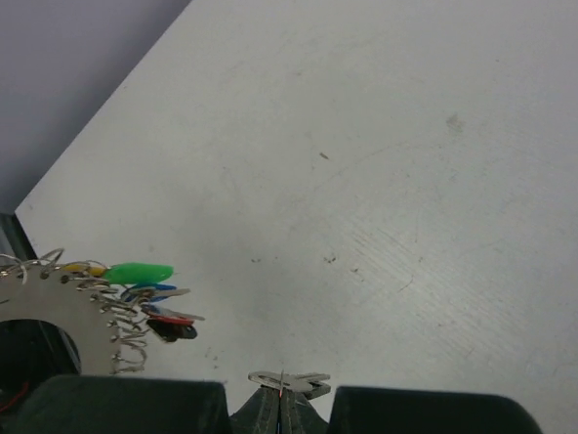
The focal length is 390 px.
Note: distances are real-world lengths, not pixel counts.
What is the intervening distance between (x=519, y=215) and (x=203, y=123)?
0.36 metres

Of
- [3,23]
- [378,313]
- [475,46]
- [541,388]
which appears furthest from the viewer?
[3,23]

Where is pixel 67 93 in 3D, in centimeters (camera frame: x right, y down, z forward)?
(-35.1, -19.6, 59.2)

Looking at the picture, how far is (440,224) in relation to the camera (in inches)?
12.71

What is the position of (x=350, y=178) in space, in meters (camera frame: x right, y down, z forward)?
(0.059, -0.037, 0.371)

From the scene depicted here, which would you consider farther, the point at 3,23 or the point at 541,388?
the point at 3,23

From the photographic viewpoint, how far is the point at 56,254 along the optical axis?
1.711ft

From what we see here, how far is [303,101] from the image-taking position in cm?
42.6

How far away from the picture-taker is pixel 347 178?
373 mm

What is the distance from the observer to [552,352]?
26.5 cm

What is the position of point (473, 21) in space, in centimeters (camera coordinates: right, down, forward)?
(17.8, -19.0, 36.9)

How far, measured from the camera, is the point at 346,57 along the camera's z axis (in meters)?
0.42

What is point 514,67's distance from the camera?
0.34 metres

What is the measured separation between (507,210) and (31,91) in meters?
0.64

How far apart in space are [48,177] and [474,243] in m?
0.61

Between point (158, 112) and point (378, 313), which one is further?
point (158, 112)

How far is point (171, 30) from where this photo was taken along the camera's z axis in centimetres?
58.3

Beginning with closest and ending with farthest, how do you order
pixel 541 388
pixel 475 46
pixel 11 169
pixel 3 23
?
pixel 541 388, pixel 475 46, pixel 3 23, pixel 11 169

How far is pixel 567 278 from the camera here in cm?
27.4

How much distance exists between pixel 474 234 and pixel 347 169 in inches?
5.06

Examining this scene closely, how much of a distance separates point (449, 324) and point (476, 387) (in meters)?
0.05

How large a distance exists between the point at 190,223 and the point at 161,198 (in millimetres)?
63

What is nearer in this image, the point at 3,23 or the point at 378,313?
the point at 378,313
